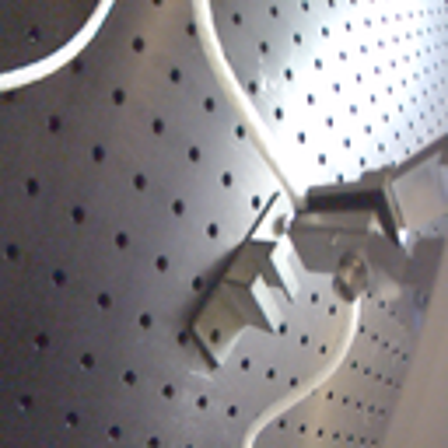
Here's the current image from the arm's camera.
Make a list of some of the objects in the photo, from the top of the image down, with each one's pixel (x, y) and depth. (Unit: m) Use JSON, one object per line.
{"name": "white cable", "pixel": [15, 78], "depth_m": 0.139}
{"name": "metal bracket", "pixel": [260, 274], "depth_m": 0.224}

